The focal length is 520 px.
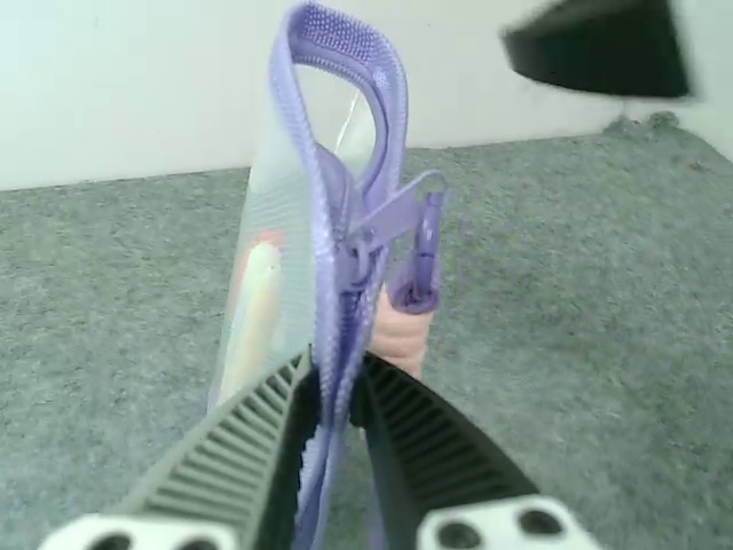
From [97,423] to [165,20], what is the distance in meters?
0.275

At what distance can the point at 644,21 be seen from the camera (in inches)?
4.14

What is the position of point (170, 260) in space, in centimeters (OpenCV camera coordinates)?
(-14.0, -1.0, 37.2)

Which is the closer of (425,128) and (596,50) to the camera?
(596,50)

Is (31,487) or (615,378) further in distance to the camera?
(615,378)

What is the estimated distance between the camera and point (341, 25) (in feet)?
0.527

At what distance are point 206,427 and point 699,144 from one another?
720 mm

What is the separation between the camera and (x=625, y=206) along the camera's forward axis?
0.516 meters

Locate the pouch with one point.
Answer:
[300,219]

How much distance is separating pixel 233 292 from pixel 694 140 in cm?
59.9

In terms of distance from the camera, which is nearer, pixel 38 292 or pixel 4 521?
pixel 4 521

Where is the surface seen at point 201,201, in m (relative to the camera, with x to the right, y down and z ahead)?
(-0.135, -0.061, 0.426)

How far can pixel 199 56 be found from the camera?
394 mm

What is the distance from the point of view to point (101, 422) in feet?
0.910

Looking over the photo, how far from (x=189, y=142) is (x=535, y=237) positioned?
12.15 inches

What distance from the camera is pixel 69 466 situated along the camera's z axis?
0.258 meters

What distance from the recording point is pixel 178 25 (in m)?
0.374

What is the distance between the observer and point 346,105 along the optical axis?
47.1 centimetres
